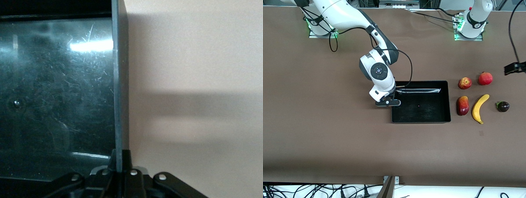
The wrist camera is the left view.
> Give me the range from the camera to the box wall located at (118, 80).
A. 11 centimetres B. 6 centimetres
A.
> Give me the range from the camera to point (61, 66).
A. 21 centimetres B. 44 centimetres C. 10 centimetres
A.
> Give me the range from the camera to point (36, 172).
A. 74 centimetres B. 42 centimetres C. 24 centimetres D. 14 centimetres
C.
